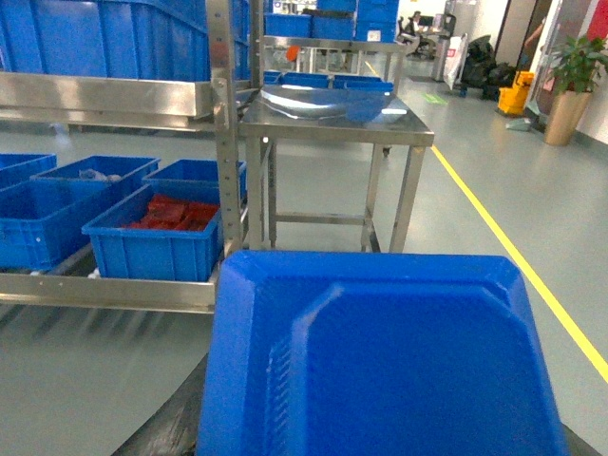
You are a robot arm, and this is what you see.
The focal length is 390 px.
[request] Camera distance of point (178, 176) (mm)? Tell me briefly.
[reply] Depth: 1838 millimetres.
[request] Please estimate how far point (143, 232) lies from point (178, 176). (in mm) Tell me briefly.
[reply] Best guess: 844 millimetres.
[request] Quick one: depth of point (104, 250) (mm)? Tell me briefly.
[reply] I'd estimate 1094 millimetres.
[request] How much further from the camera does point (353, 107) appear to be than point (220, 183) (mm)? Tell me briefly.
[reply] I'd say 249 millimetres.
